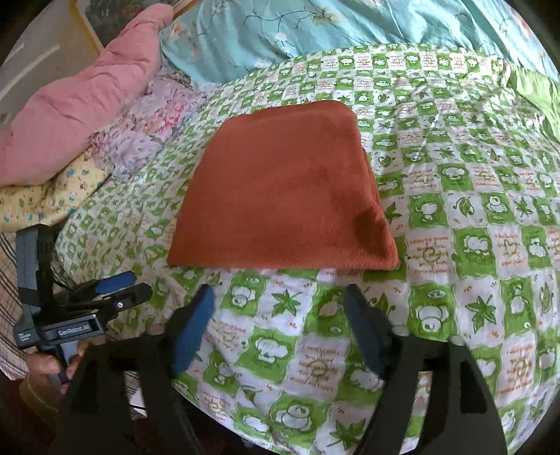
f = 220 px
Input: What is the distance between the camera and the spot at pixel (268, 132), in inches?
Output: 10.7 in.
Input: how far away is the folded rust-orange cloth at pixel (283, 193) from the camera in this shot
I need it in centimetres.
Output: 21.1 cm.
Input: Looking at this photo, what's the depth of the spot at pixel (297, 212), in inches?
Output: 7.8 in.
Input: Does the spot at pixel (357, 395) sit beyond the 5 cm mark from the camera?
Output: Yep.
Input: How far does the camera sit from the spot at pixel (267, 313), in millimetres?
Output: 177 mm.
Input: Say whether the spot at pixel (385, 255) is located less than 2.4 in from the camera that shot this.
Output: Nope.
